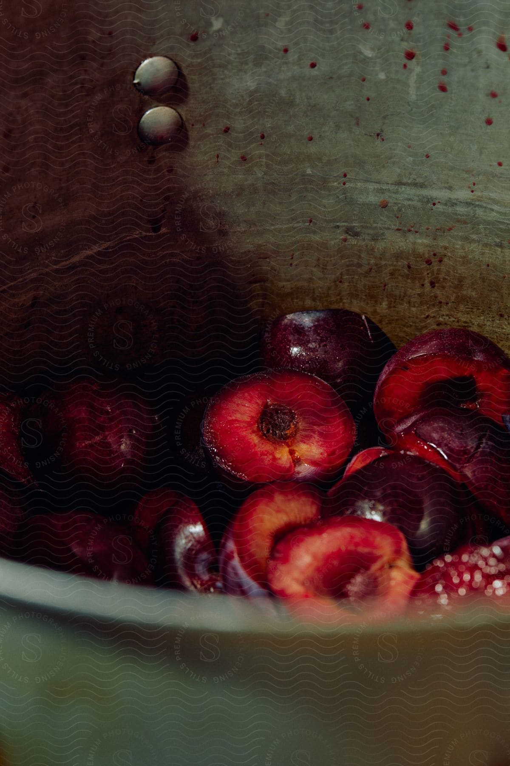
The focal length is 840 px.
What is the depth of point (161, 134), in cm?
29.2
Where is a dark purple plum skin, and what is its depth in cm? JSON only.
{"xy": [404, 501], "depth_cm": 24.9}
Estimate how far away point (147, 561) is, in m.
0.262
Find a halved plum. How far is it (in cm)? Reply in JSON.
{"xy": [278, 428], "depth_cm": 27.3}
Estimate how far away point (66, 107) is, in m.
0.277
